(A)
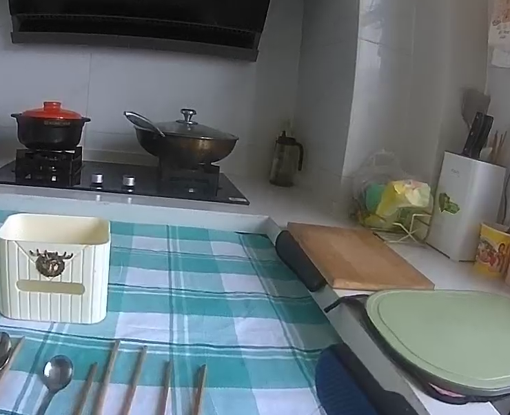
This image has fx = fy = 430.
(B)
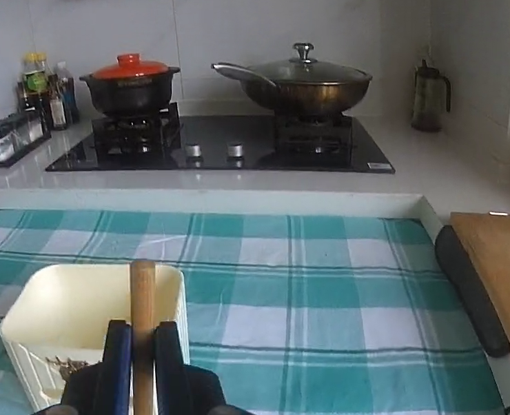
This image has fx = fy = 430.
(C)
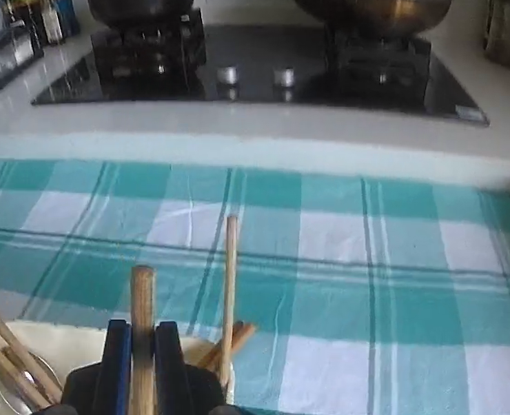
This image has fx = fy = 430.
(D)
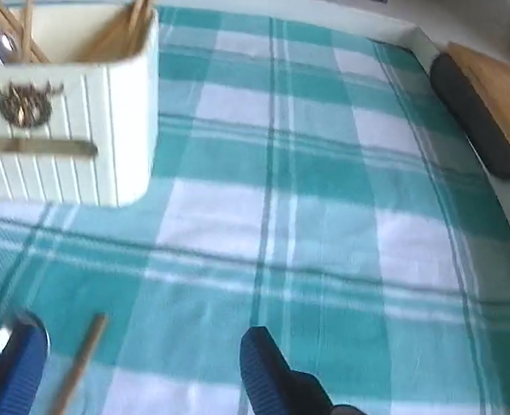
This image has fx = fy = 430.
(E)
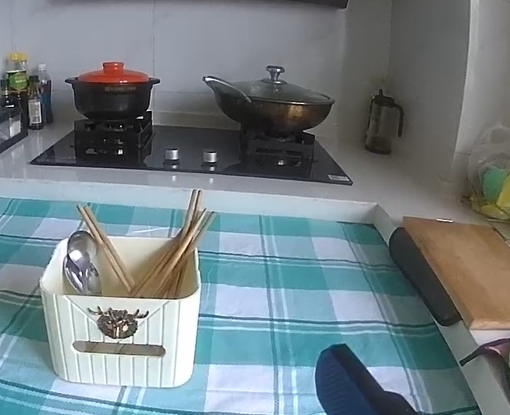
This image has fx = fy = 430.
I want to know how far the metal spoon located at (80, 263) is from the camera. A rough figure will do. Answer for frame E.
47 centimeters
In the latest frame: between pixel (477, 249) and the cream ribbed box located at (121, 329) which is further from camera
pixel (477, 249)
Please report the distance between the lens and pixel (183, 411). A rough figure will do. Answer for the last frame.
41 centimeters
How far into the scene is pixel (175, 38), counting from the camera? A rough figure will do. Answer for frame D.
57 centimeters
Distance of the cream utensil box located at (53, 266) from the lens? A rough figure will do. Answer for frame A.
52 centimeters
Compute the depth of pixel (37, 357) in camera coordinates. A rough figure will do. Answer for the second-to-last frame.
10 centimeters
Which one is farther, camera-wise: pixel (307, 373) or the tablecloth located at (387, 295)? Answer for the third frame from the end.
the tablecloth located at (387, 295)
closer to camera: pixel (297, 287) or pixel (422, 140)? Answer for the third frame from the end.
pixel (297, 287)
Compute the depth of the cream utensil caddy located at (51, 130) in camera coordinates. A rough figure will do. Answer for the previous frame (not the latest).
27 centimeters
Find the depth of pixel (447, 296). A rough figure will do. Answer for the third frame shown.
42 centimeters
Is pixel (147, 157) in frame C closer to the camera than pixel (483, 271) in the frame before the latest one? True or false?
false
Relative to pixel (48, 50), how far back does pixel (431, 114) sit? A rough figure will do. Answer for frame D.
20 centimeters
